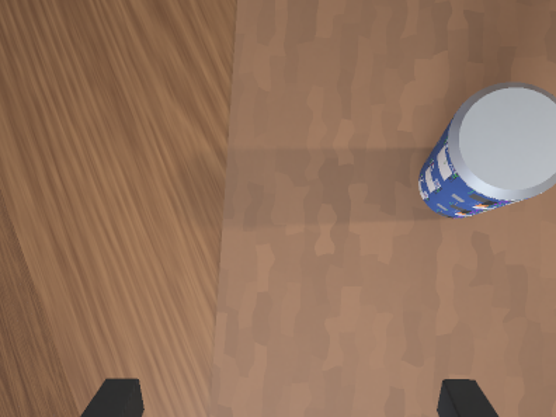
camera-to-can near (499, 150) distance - 18.3 centimetres
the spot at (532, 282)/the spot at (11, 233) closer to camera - the spot at (532, 282)
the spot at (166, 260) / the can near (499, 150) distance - 26.7 centimetres
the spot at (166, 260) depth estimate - 35.9 centimetres
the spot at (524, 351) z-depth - 29.2 centimetres
